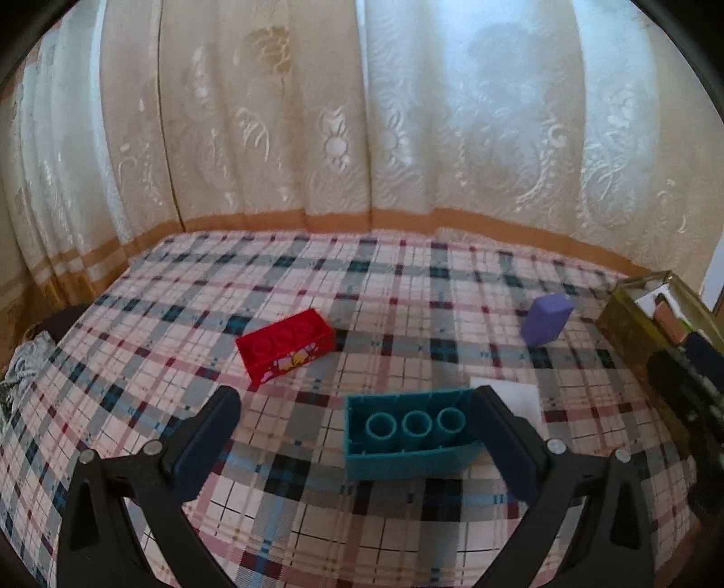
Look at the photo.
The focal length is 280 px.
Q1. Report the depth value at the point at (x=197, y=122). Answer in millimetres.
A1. About 266 mm.

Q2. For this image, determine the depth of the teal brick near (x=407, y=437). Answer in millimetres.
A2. It's about 109 mm away.

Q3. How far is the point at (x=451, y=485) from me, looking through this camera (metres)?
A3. About 0.120 m from the camera.

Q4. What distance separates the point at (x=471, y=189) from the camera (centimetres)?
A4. 30.5 cm or so.

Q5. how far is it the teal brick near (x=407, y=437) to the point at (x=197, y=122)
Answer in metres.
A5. approx 0.419 m

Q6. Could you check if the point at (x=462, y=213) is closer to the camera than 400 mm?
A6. Yes.

